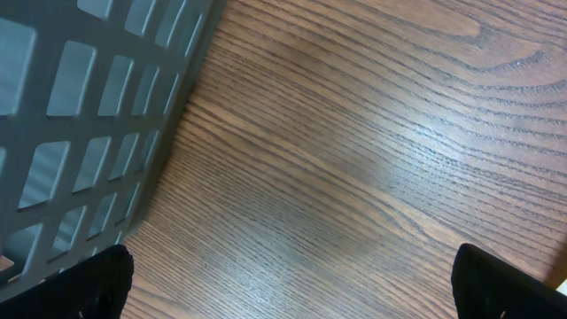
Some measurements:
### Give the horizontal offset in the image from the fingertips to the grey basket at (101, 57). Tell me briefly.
Best guess: 3.1 in left.

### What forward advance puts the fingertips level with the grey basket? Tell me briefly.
Close to 2.3 in.

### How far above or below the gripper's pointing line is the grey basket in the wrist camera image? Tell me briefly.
About 2.3 in up.

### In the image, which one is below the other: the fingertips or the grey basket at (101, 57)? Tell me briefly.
In the image, the fingertips are below the grey basket at (101, 57).

